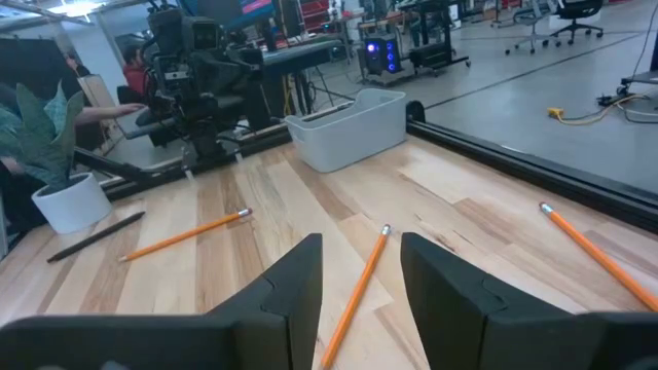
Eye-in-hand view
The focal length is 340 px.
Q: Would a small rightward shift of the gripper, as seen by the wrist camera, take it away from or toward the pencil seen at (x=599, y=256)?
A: toward
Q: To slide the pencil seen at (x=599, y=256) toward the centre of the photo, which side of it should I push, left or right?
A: right
